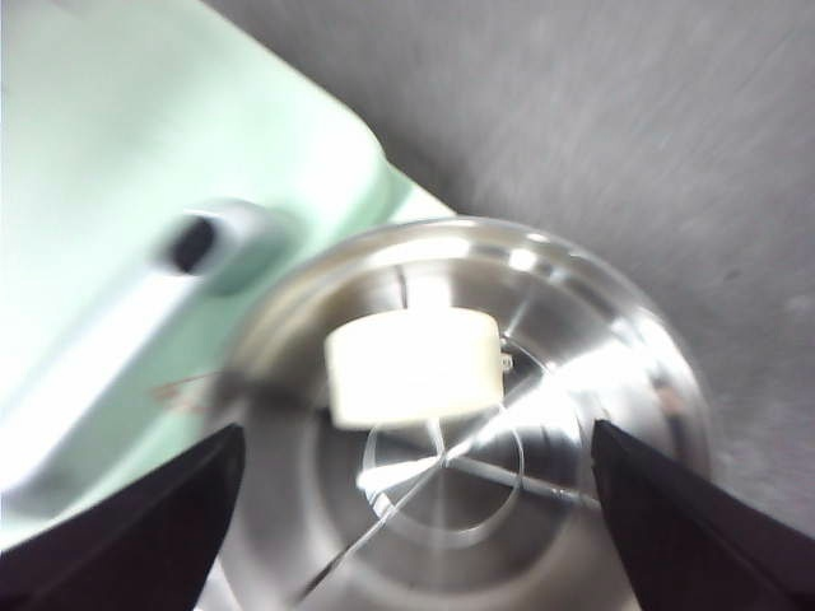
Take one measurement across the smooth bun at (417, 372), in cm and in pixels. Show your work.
Real size: about 3.7 cm
Opposite edges: (411, 309), (423, 422)
Size in the image = sqrt((423 - 411)^2 + (422 - 309)^2) = 114 px
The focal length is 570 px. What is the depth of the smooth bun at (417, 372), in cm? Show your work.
Depth = focal length * real size / size in the image = 570 * 3.7 / 114 = 18.5 cm
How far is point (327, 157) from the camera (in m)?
0.238
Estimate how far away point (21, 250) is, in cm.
23.2
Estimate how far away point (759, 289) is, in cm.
31.9
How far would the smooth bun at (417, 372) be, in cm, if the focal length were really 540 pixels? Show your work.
Depth = focal length * real size / size in the image = 540 * 3.7 / 114 = 17.5 cm
